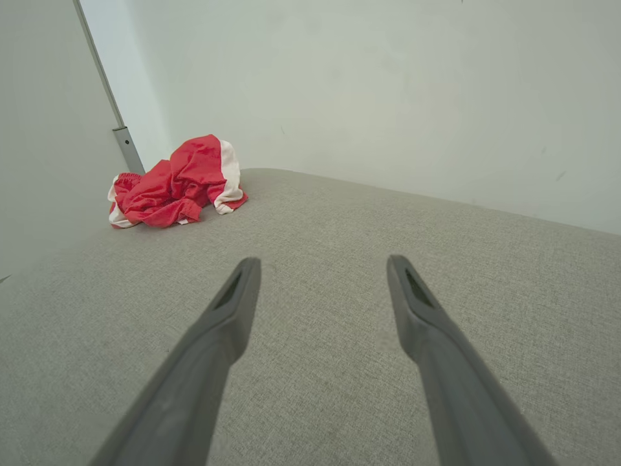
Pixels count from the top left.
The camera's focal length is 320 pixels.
Query: Give me a length estimate for the garment. (Unit: m) Roughly is fine.
Result: 0.18 m
Query: Looking at this photo, what's the depth of the garment in m? Roughly is fine.
Result: 0.43 m
